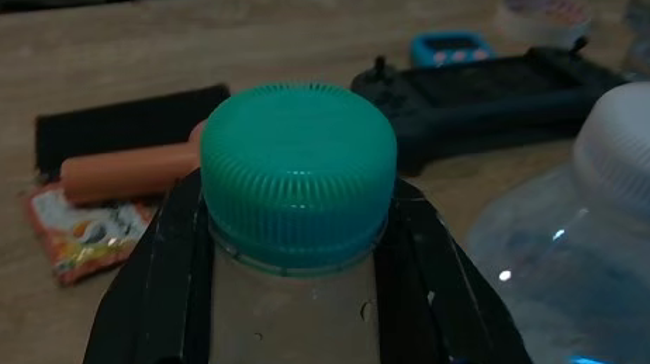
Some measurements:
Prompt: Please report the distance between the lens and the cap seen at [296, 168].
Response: The depth is 2.9 in.

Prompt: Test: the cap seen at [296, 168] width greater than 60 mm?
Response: No.

